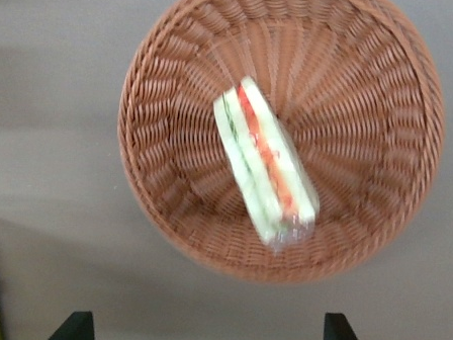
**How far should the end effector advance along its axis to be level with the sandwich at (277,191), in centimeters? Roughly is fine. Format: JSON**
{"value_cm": 15}

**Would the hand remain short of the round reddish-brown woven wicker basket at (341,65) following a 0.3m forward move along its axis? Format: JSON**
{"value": false}

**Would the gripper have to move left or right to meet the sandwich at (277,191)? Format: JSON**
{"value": "right"}

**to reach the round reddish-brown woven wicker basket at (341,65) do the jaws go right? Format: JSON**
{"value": true}

